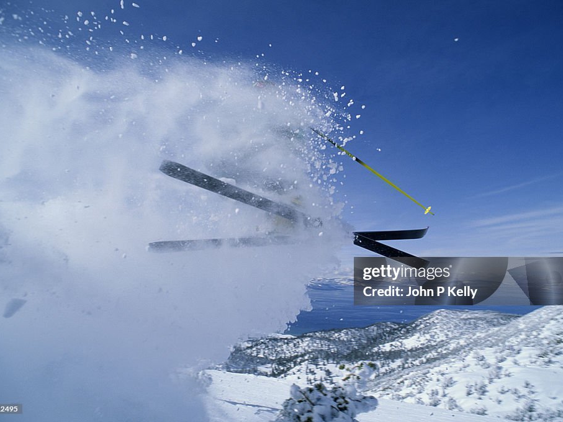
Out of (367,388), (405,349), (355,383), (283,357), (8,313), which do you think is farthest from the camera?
(283,357)

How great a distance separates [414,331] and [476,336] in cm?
1065

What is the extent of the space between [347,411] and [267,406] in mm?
2880

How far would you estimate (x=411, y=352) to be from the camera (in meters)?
26.2

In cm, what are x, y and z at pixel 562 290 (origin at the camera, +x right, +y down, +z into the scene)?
(2163, 610, 1848)

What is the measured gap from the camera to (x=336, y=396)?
22.5 feet

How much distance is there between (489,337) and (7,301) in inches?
1173

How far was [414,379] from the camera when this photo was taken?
1548 centimetres

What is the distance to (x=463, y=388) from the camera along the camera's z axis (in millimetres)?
12542

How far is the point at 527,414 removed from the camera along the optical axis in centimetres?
944

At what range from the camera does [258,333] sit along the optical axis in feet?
27.3

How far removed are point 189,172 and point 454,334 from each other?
110 feet

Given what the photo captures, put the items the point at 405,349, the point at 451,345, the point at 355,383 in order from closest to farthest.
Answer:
the point at 355,383 → the point at 451,345 → the point at 405,349

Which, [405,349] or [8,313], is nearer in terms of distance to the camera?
[8,313]

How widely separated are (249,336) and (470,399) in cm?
1127

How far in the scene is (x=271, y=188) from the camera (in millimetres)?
7183

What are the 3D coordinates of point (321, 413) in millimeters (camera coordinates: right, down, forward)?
(963, 4859, 6003)

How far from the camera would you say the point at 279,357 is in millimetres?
34274

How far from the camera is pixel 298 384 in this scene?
7.16 m

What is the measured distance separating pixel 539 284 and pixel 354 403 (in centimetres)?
1780

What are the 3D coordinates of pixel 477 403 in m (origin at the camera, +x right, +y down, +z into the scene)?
(8.81, 8.68, 10.98)

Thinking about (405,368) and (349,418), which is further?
(405,368)

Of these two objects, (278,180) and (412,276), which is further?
(412,276)
